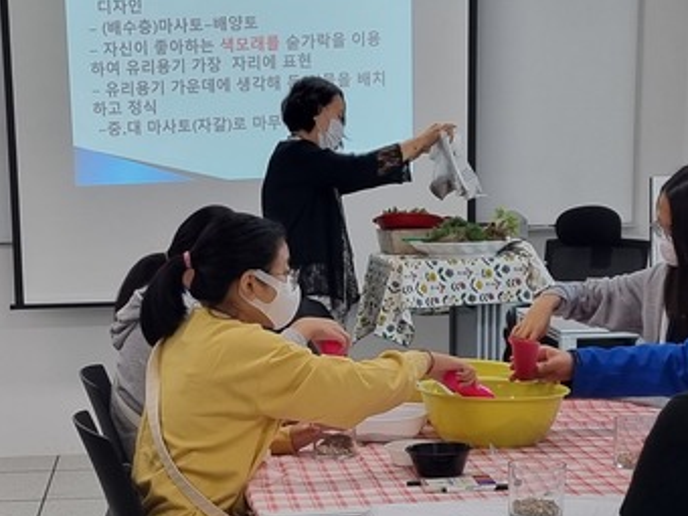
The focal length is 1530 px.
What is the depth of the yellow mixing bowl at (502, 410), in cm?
346.9
